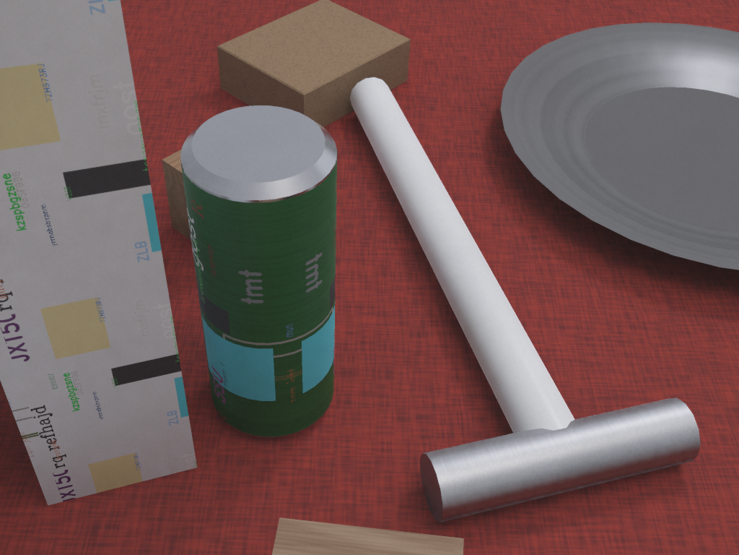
Please tell me the depth of the spot at pixel x=6, y=135 as seen from the camera.
Answer:
About 9.4 in.
Distance from camera to the box at x=312, y=61 minus distance to the spot at pixel x=252, y=306: what is it?
Answer:
About 8.8 in.
In this picture, how far from the camera is the hammer at x=508, y=360?
Answer:
About 15.0 in.
Where along the depth axis is the spot at pixel x=175, y=362, counting from the camera?
Answer:
About 12.6 in.
From where this photo was taken, how far away is the can at x=265, y=264?
Answer:
About 12.0 in.
